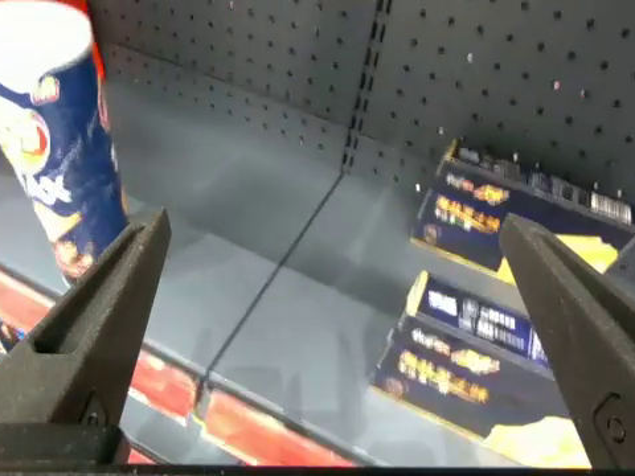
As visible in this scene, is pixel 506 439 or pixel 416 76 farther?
pixel 416 76

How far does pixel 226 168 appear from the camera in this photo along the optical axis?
0.489 meters

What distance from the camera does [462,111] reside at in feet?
1.407

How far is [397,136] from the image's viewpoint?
1.552ft

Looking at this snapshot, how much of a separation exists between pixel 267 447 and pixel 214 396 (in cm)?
5.7

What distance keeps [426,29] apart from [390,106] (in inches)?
3.26

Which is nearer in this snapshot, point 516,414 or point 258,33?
point 516,414

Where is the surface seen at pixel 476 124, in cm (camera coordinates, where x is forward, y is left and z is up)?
(43.3, -15.8, 11.2)

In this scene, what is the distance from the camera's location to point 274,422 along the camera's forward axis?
323 millimetres

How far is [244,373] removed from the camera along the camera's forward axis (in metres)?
0.337

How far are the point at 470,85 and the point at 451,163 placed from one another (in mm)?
80

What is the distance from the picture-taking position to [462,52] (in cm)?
39.2

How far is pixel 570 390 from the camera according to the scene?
0.093 meters

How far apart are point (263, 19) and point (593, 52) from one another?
0.299m

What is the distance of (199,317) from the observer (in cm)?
36.1

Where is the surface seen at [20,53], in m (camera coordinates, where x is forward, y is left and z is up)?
(0.213, 0.149, 0.093)
